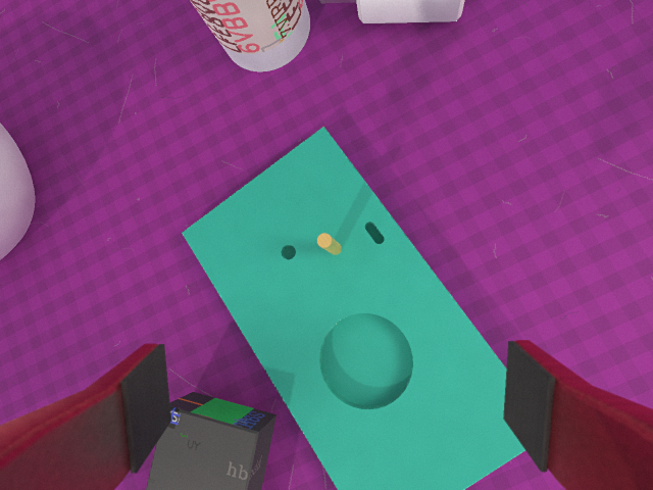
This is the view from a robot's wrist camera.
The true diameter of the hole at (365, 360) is 4 cm.
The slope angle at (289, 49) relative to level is 90°.
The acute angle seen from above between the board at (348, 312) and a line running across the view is 55°.
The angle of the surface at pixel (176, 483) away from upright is 90°.
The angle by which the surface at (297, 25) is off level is 89°.
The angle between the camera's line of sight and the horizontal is 77°.
